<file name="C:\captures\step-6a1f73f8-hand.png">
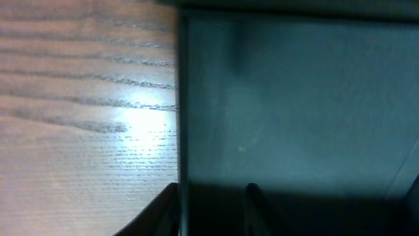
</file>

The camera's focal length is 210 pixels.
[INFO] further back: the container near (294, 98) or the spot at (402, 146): the spot at (402, 146)
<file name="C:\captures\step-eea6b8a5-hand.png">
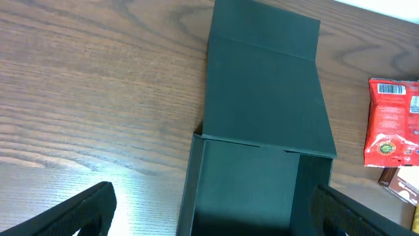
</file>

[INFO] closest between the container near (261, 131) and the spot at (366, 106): the container near (261, 131)
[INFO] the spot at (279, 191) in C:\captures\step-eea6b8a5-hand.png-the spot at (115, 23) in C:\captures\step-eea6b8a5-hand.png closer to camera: the spot at (115, 23) in C:\captures\step-eea6b8a5-hand.png
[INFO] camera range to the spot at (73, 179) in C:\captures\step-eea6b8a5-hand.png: 0.307 m
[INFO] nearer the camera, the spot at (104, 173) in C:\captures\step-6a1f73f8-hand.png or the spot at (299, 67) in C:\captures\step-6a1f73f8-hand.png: the spot at (299, 67) in C:\captures\step-6a1f73f8-hand.png
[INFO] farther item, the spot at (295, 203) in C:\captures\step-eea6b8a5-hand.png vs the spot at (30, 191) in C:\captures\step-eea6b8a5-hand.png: the spot at (295, 203) in C:\captures\step-eea6b8a5-hand.png
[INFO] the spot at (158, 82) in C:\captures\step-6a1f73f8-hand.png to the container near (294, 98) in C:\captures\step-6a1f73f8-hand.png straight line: 0.088 m
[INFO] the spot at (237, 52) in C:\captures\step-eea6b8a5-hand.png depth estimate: 0.350 m
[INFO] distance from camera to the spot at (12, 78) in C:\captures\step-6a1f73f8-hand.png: 0.122 m
